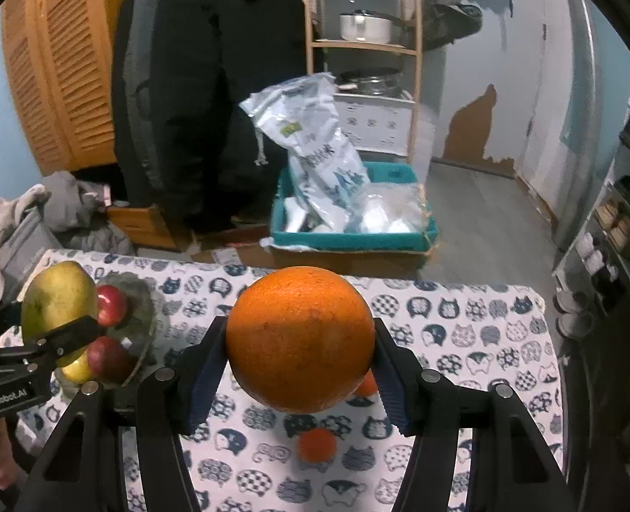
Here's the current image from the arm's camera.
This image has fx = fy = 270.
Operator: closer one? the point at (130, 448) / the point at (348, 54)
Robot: point at (130, 448)
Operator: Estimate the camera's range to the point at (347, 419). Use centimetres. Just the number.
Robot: 28.7
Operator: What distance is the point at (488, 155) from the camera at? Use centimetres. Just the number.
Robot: 136.5
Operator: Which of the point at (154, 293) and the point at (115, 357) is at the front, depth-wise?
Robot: point at (115, 357)
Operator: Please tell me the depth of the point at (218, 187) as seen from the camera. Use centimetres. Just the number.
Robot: 68.0
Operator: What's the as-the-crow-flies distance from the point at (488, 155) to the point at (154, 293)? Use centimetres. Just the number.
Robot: 183.1
